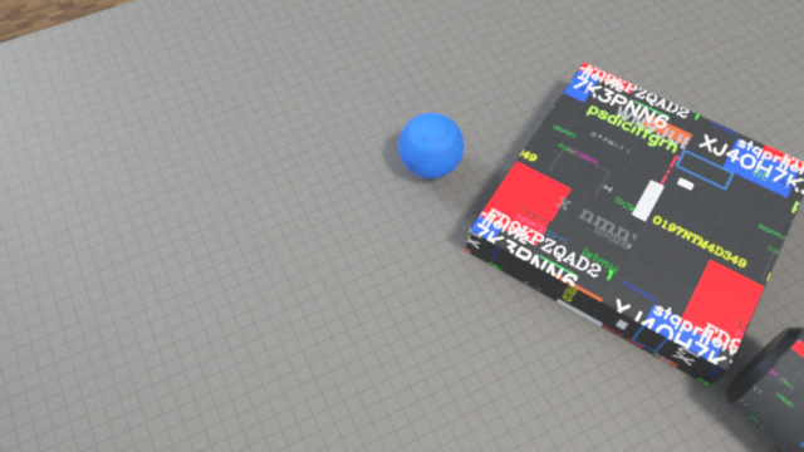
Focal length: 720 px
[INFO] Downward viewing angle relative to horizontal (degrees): 61 degrees
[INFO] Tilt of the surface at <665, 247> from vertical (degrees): 90 degrees
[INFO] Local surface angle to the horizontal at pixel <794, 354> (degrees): 2 degrees
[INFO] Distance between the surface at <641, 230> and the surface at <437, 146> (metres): 0.12m
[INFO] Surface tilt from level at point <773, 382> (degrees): 39 degrees
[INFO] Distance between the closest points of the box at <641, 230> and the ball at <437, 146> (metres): 0.03m
